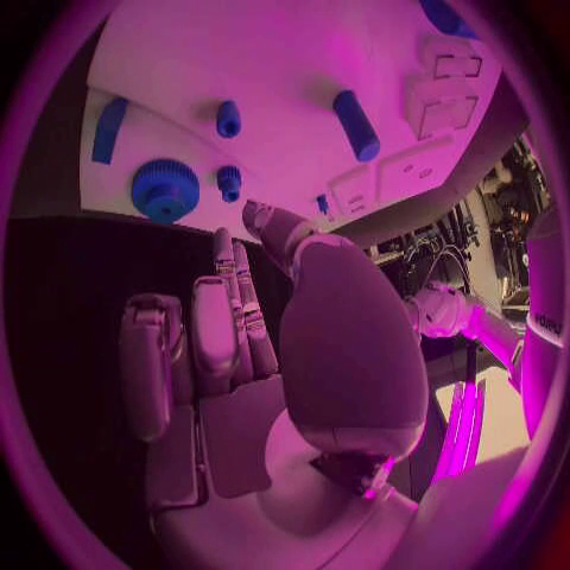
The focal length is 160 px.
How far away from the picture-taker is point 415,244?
3.419ft

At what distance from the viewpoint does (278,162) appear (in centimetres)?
12.4

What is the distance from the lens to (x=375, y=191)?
0.200m

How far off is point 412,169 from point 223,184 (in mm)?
232

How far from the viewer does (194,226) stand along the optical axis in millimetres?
188

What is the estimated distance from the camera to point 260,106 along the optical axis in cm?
7.0

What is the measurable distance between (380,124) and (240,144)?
0.116m

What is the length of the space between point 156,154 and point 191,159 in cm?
2.7

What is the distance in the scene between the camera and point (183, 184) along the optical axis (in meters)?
0.102

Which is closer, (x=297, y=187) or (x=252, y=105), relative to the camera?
(x=252, y=105)

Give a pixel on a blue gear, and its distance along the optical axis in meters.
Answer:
[164, 189], 0.094 meters

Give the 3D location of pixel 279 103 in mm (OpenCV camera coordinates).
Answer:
(-1, -85, 71)

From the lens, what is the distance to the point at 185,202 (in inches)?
4.53

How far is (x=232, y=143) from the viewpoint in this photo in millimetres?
91

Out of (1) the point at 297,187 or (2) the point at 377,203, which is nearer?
(1) the point at 297,187

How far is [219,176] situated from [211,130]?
0.046 metres

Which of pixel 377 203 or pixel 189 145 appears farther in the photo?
pixel 377 203

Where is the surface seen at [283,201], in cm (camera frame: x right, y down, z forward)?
(0.3, -8.5, 19.4)
